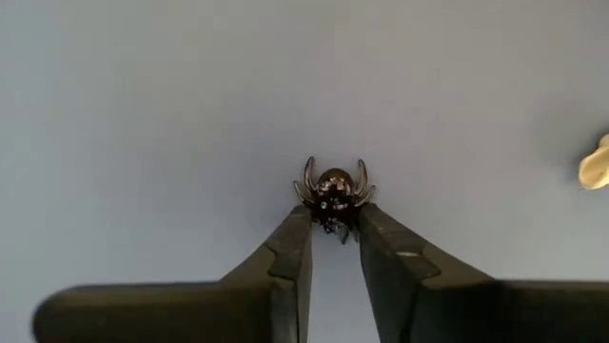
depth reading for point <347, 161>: 3.8 inches
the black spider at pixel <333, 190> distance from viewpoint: 3.7 inches
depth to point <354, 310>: 4.2 inches
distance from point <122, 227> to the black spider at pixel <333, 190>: 2.7 inches
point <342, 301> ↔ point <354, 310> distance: 0.2 inches
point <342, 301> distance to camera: 4.1 inches
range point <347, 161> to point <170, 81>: 2.3 inches
